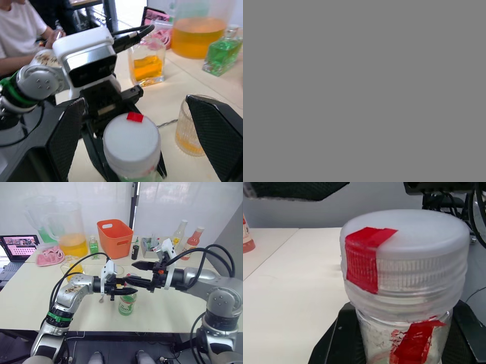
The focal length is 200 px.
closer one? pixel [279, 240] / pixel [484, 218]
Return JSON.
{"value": "pixel [484, 218]"}

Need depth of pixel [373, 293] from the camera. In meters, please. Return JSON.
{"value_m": 0.056}

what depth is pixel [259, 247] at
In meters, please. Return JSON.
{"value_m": 0.552}

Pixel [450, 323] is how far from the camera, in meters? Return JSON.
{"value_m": 0.064}

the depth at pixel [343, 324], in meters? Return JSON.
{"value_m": 0.067}

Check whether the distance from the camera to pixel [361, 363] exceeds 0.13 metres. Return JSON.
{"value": false}

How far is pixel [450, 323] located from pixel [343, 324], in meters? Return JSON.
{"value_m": 0.036}

